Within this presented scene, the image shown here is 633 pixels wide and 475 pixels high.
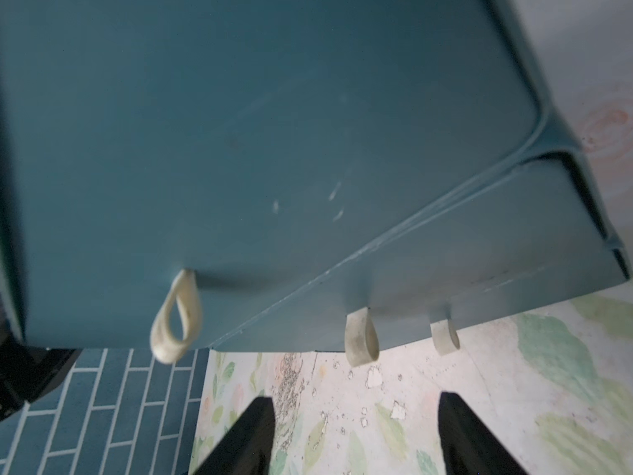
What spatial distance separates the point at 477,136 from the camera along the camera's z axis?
4.7 cm

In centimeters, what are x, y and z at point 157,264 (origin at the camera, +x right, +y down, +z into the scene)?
(-4.0, 0.7, 7.7)

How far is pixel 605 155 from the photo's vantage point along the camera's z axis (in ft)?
0.498

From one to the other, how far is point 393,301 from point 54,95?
0.118 m

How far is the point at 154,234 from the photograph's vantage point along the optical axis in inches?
2.60

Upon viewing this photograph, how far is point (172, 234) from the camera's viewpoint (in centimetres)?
6.6

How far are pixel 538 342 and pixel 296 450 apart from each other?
28.0 cm

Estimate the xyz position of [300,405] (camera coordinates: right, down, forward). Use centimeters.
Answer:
(-1.7, 18.5, 33.2)

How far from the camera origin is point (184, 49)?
0.038 m

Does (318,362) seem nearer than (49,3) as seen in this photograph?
No

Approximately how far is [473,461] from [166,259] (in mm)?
88

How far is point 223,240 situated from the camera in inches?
2.74

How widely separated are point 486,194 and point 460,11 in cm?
3.6

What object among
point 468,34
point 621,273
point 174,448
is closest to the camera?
point 468,34

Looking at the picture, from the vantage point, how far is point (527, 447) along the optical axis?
0.151 metres

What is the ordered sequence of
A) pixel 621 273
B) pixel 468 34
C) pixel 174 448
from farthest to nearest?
pixel 174 448 > pixel 621 273 > pixel 468 34

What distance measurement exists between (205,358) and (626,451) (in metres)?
0.742

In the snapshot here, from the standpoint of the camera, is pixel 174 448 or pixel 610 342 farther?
pixel 174 448

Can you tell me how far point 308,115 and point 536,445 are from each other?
211mm

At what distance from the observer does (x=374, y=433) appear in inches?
9.46

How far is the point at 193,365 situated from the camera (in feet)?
2.282

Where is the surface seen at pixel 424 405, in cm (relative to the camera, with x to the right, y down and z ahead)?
(8.5, 12.2, 20.8)

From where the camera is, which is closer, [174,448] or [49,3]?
[49,3]
